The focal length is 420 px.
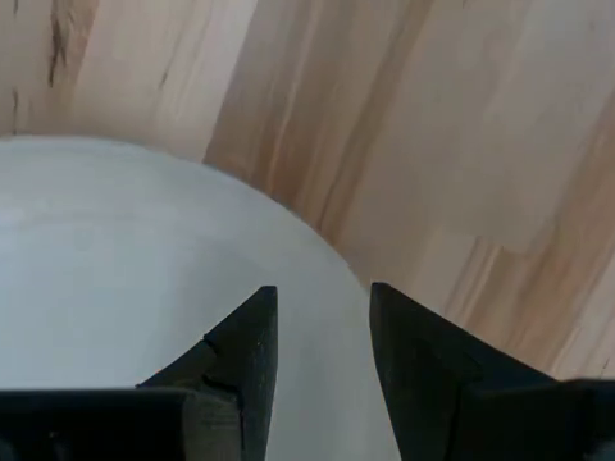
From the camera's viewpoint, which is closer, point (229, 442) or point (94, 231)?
point (229, 442)

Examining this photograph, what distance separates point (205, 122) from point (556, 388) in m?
0.120

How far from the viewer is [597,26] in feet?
0.505

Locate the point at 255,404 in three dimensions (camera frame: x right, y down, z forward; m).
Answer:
(-0.009, 0.029, 0.069)

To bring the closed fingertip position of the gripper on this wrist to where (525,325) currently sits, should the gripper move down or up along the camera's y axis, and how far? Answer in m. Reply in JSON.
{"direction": "down", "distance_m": 0.021}

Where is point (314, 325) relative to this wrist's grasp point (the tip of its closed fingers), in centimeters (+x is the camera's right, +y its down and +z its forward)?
(-0.2, 1.3, 3.0)

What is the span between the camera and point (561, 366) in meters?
0.185

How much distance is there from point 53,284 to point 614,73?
0.210m

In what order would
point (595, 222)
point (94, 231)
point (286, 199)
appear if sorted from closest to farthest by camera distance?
point (94, 231) < point (286, 199) < point (595, 222)

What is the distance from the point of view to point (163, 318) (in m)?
0.134

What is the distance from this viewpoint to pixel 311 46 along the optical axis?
5.37 inches

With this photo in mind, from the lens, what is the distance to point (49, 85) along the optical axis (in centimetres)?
12.4

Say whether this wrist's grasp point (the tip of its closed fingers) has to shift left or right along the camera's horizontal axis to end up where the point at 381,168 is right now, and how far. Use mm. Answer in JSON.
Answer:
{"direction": "right", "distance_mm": 21}

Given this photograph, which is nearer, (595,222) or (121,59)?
(121,59)

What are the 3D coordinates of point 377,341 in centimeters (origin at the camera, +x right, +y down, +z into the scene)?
(1.6, 2.6, 9.7)

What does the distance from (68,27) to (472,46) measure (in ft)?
0.434

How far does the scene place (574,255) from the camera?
174mm

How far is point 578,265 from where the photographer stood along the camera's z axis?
0.175 m

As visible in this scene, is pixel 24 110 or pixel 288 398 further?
pixel 288 398

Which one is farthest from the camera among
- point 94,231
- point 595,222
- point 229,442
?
point 595,222

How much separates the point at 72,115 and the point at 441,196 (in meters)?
0.130

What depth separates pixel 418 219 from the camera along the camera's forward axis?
0.515ft

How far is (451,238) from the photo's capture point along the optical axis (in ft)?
0.529

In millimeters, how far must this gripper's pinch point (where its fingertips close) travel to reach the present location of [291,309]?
30

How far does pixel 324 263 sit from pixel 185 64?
0.257 feet

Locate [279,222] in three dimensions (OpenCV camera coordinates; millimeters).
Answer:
(-9, -3, 130)

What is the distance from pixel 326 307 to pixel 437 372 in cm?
7.2
